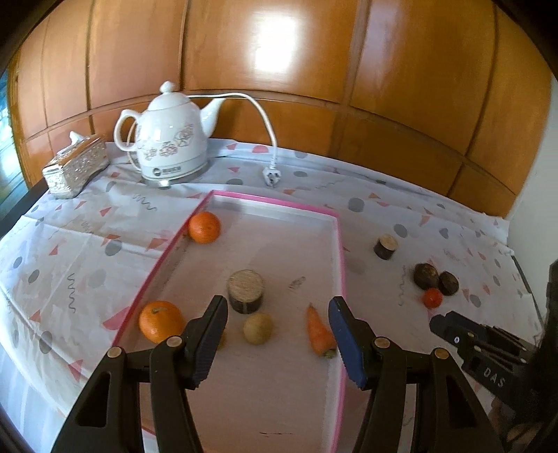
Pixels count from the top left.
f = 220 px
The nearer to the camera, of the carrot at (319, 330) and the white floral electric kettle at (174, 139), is the carrot.
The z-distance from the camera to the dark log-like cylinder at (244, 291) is 187 mm.
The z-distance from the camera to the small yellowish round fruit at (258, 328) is 167 mm.
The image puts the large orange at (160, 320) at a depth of 147 mm.
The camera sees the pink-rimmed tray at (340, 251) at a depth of 238 mm.
